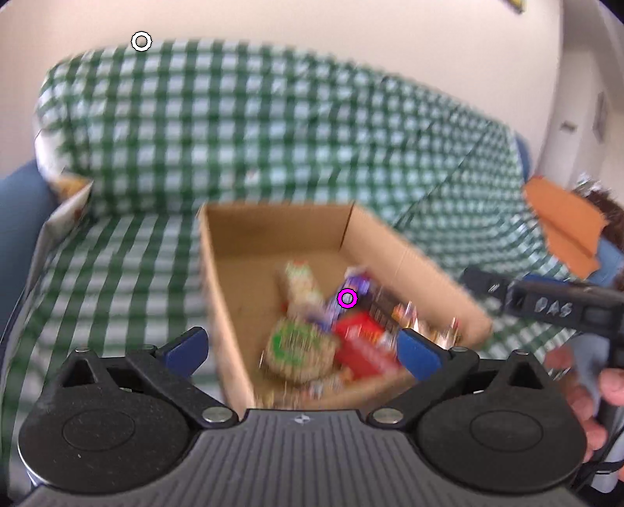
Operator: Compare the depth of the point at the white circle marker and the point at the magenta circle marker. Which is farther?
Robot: The point at the white circle marker.
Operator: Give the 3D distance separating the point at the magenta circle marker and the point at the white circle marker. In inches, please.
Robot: Roughly 32.7 in.
